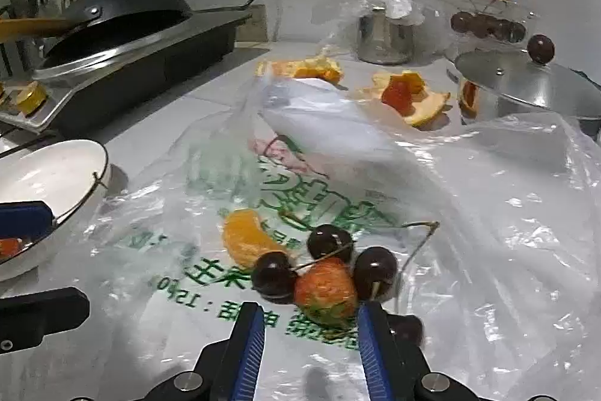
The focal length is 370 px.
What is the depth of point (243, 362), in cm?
9.0
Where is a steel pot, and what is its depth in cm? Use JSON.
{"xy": [500, 83], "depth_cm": 28.0}
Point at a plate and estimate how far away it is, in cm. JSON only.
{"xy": [67, 175], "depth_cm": 31.6}
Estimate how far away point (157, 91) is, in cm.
47.0
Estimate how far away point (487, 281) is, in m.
0.162
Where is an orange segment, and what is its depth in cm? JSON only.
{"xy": [243, 237], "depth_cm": 22.2}
